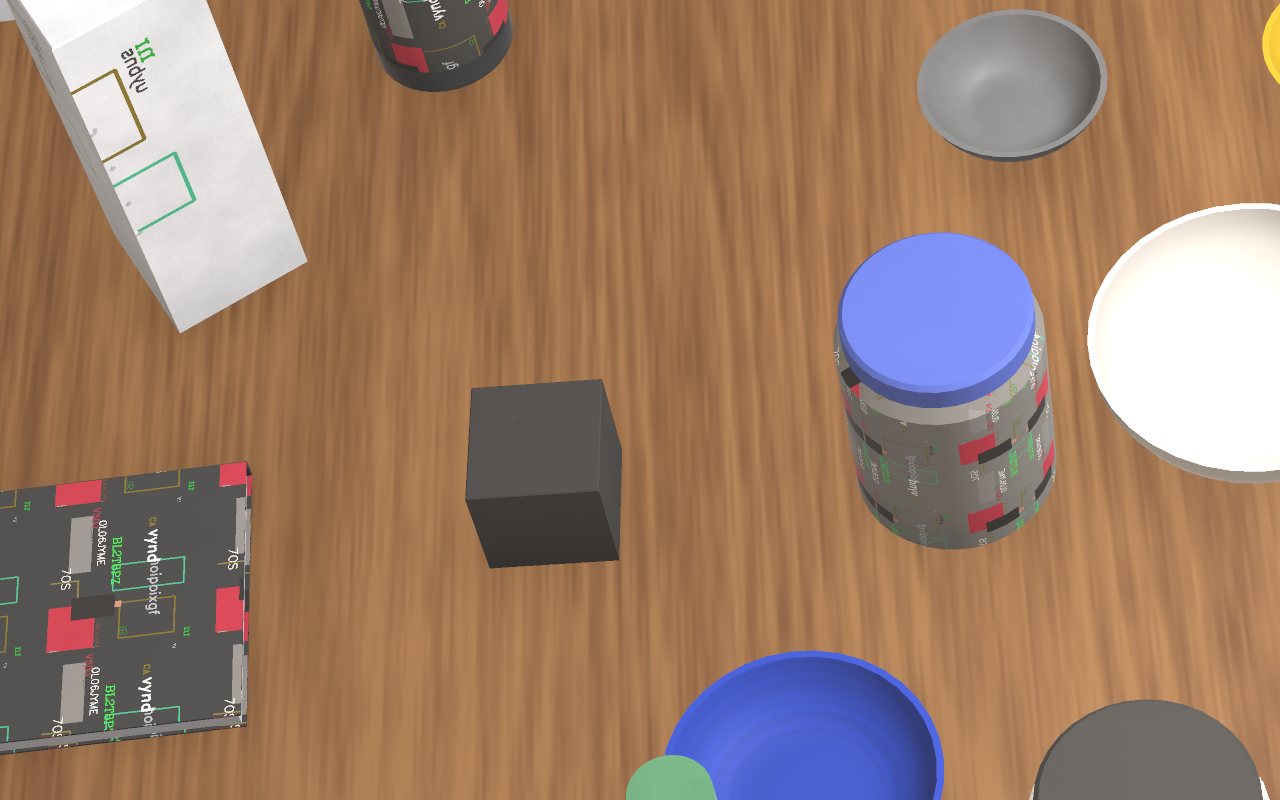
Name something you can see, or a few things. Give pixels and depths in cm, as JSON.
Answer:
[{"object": "jar", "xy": [946, 390], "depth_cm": 135.9}, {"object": "bowl", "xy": [1012, 84], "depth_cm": 159.0}]

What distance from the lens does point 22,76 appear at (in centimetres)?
169.1

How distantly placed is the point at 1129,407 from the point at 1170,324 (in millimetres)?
53

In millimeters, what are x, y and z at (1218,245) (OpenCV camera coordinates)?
(254, -68, 1497)

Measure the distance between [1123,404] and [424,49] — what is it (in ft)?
1.266

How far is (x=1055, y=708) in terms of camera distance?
4.621 ft

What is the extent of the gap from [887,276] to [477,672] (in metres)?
0.248

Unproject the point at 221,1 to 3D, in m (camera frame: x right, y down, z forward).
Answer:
(-0.209, -0.199, 1.699)

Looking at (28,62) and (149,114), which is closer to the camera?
(149,114)

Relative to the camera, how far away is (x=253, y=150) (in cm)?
152.5

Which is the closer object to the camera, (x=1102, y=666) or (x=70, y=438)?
(x=1102, y=666)

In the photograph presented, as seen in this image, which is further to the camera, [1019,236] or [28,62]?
[28,62]

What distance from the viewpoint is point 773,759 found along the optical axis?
141.0 centimetres

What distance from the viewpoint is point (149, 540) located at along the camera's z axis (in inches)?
59.46

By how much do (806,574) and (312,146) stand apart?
13.74 inches

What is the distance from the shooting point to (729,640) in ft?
4.757

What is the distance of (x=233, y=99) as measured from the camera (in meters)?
1.495

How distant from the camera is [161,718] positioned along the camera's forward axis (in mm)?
1458
